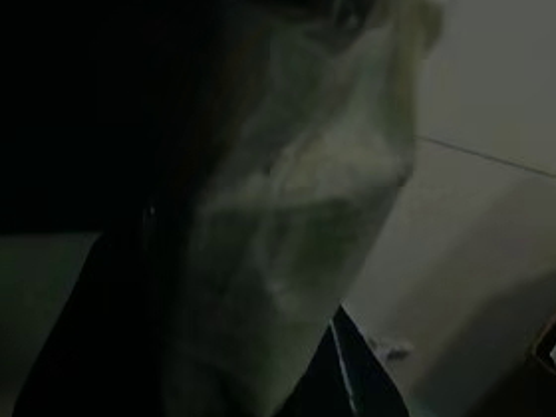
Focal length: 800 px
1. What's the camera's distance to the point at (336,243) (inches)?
about 2.4in
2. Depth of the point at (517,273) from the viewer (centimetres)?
about 86.7cm
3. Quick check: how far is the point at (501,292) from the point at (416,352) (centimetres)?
about 11.3cm
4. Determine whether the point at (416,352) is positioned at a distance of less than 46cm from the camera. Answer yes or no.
no
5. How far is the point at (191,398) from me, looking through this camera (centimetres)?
about 6.5cm
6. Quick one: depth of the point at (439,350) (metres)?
about 0.818m
